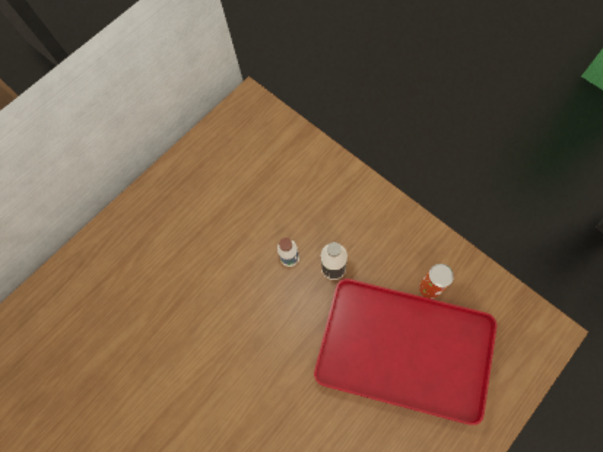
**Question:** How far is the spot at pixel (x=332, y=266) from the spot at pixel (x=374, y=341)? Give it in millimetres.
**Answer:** approx. 215 mm

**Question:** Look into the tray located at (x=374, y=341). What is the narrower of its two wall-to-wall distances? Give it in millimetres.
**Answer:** approx. 244 mm

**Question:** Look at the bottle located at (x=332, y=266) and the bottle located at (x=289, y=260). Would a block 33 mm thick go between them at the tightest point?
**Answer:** yes

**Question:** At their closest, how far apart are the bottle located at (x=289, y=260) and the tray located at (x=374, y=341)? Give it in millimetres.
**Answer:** approx. 117 mm

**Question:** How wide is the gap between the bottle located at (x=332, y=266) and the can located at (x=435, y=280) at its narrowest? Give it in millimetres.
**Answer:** approx. 184 mm

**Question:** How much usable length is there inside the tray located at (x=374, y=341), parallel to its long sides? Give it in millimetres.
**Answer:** approx. 375 mm

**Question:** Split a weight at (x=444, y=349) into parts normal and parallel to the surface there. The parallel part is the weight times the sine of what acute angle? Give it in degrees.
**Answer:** approx. 0 deg

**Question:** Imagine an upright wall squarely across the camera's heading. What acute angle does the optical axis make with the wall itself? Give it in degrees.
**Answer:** approx. 21 deg

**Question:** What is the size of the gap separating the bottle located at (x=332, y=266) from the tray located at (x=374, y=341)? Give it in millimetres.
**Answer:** approx. 12 mm

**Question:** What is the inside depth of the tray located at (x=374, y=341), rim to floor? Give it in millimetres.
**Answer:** approx. 30 mm

